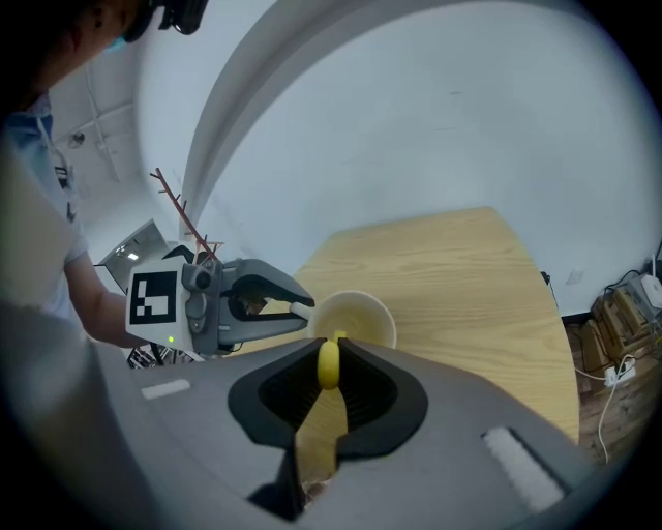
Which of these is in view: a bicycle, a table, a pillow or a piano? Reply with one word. Table
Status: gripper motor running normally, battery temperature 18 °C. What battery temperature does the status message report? 18 °C
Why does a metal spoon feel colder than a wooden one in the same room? Metal conducts heat away from your hand faster than wood does.
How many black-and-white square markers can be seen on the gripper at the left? There is one black-and-white square marker.
Depth-wise, which is further back, the point at (211, 239) or the spot @ (327, 362)? Of the two, the point at (211, 239) and the spot @ (327, 362), the farther is the point at (211, 239).
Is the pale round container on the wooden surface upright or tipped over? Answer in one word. Upright
What's the depth of the point at (450, 276) in this frame? [meters] In camera coordinates, the point at (450, 276) has a depth of 0.229 metres.
